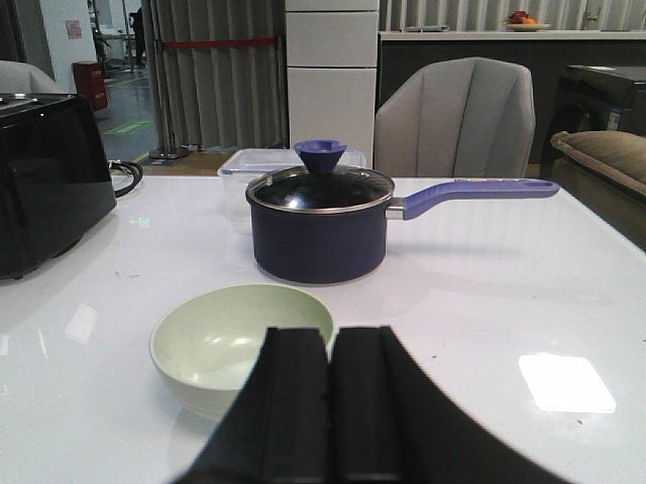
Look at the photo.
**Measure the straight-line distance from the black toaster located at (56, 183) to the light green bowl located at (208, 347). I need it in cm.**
30.8cm.

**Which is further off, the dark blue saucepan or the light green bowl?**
The dark blue saucepan.

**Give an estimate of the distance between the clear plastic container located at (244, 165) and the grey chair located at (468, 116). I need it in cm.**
104.9cm.

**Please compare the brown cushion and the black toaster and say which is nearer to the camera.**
The black toaster.

